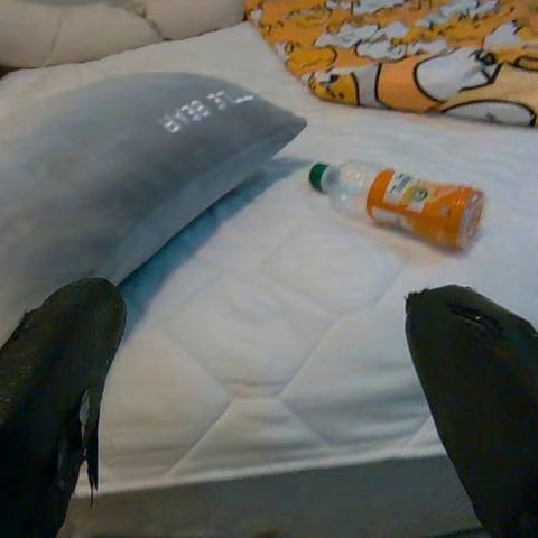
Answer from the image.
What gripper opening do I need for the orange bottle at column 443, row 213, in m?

0.051 metres

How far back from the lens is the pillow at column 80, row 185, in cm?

36.0 centimetres

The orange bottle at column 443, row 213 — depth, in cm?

40.1 centimetres

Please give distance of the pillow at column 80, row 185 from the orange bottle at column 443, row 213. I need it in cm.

30.6 centimetres

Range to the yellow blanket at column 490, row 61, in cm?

58.4 centimetres

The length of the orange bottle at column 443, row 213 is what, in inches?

7.0 inches

